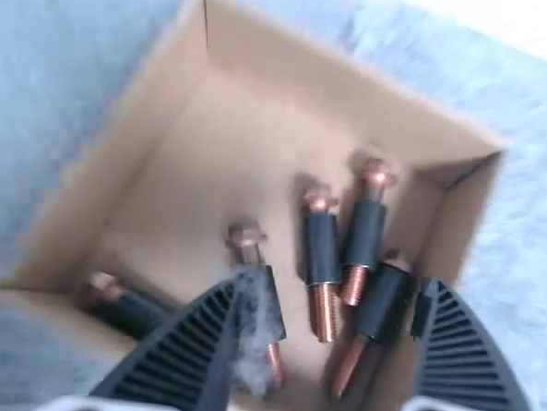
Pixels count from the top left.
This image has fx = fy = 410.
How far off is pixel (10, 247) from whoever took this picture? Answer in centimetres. 20.6 cm
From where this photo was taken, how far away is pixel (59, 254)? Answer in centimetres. 18.5 cm
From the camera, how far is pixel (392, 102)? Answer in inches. 7.9 in
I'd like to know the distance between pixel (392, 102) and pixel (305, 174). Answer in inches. 2.3 in
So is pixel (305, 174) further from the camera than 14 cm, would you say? yes
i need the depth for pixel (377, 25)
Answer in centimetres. 26.4 cm
